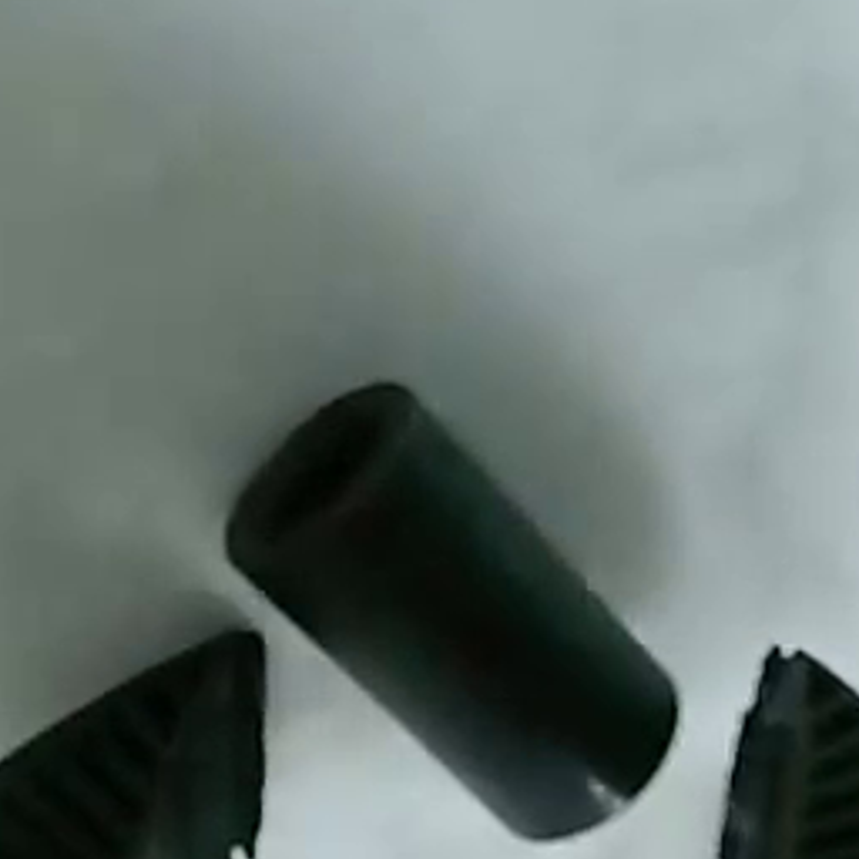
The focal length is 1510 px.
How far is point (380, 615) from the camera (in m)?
0.12
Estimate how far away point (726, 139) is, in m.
0.14
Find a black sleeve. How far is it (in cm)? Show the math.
Location: (451, 605)
Edges: (283, 441), (637, 794)
Size in the image = √((637 − 283)² + (794 − 441)²) = 500 px
Real size ≈ 4.3 cm
Depth = focal length × real size / size in the image = 1510 × 4.3 / 500 = 13.0 cm
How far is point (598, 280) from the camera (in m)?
0.14
